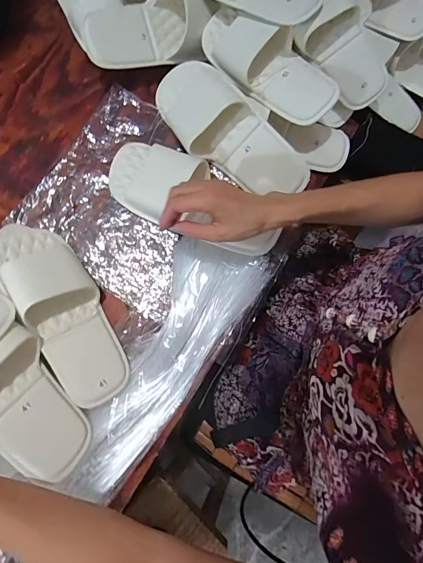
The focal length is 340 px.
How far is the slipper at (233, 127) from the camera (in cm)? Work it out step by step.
Edge pixels: (172, 68), (289, 193)
Physical size across the line of sight ≈ 25.2 cm
Size in pixels = √((289 - 172)² + (193 - 68)²) = 171 px
Depth = focal length × physical size / size in pixels = 340 × 25.2 / 171 = 50.1 cm
